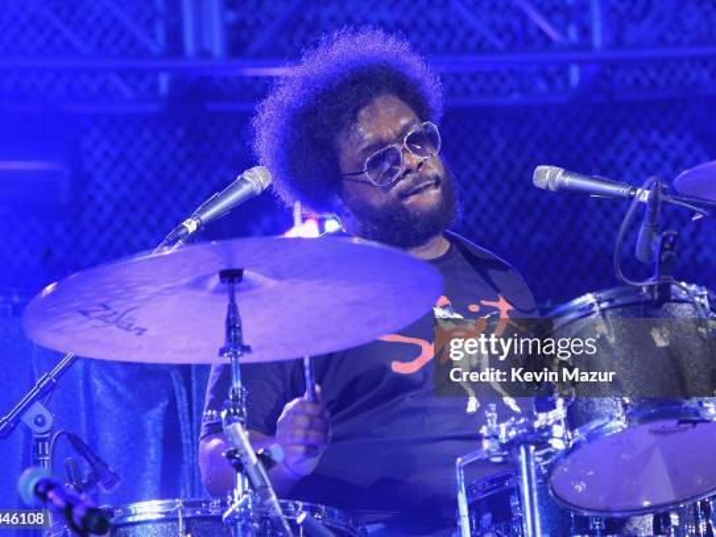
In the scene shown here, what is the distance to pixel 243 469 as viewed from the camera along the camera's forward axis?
481cm

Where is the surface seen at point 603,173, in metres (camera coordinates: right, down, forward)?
(1.02, -0.40, 10.32)

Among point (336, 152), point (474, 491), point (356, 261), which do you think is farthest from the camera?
point (336, 152)

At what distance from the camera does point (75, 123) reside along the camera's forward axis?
10.0 meters

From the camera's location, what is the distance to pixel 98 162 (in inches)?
401

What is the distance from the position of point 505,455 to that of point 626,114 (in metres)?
5.22

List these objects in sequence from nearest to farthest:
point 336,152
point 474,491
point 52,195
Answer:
point 474,491 → point 336,152 → point 52,195

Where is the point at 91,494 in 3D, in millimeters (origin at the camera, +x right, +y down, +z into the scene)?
(-723, 612, 6731)

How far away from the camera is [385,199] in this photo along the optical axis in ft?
23.6

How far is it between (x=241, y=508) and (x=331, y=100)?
3.28m

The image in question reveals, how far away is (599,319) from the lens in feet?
18.9

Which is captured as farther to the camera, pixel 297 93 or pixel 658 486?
pixel 297 93

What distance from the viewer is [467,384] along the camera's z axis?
6.35m

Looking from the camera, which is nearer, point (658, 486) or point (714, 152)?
point (658, 486)

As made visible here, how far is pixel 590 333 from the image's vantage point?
18.9ft

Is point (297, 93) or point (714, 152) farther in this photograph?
point (714, 152)

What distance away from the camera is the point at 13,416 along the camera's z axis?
656 cm

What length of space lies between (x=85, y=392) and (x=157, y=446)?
1.02ft

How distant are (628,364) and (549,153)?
15.6 ft

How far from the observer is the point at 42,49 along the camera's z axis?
10322 millimetres

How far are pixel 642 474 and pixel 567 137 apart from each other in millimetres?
4441

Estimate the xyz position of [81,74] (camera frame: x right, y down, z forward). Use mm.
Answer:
(-1026, -718, 9181)

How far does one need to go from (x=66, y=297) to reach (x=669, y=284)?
60.4 inches
